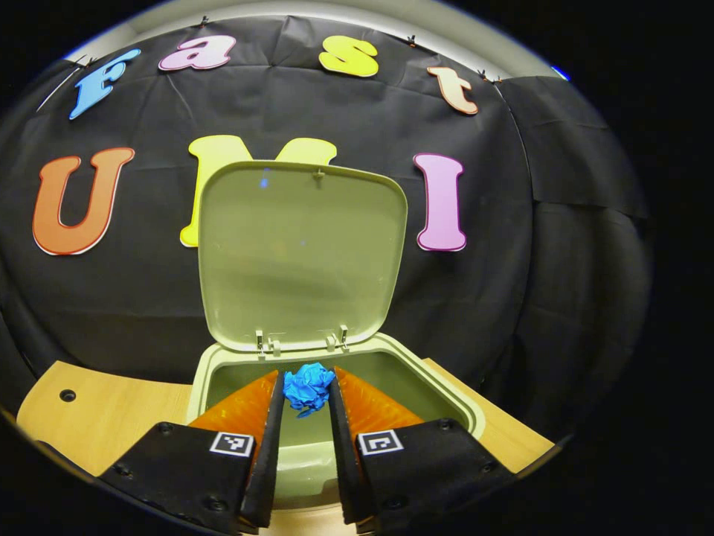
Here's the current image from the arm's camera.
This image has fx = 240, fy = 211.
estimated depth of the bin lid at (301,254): 190 mm
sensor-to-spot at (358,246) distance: 208 mm
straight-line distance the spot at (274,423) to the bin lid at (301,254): 145 mm
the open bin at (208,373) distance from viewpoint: 146 mm
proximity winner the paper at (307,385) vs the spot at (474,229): the paper at (307,385)
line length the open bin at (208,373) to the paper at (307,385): 94 mm
